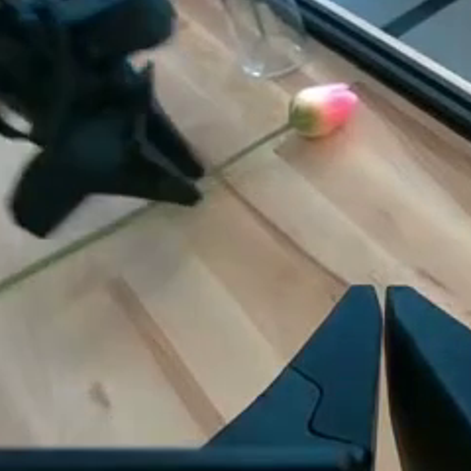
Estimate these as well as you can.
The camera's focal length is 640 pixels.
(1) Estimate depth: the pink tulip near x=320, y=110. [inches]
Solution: about 17.1 inches
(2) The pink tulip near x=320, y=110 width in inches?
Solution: about 1.7 inches
